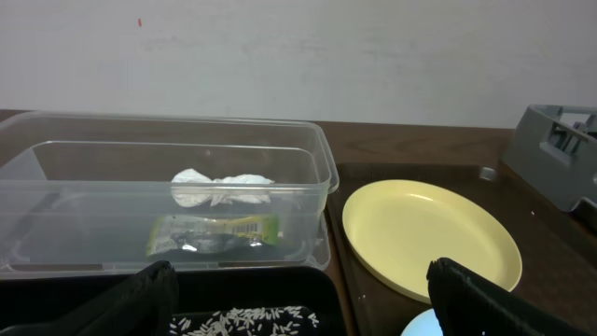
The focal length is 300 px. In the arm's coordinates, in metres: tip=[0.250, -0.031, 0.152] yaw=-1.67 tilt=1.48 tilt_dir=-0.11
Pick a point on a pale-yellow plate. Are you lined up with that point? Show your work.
Pale-yellow plate: pixel (413, 224)
Where the gripper would land if lowered vertically: below the image
Offset right in the image: about 0.151 m
Offset up in the image: about 0.210 m
Image right, in the arm's axes = (cos(yaw), sin(yaw)) = (cos(-1.67), sin(-1.67)) = (-0.099, -0.995)
Image up, in the arm's axes = (-sin(yaw), cos(yaw)) = (0.995, -0.099)
Move = offset right * image right + offset up * image up = 0.151 * (-0.099, -0.995) + 0.210 * (0.995, -0.099) = (0.194, -0.171) m
New position = tip + move = (0.250, -0.031) + (0.194, -0.171) = (0.444, -0.202) m
Length of the move = sqrt(0.194^2 + (-0.171)^2) = 0.259 m
Lined up (within 0.02 m)? 0.259 >= 0.02, so no
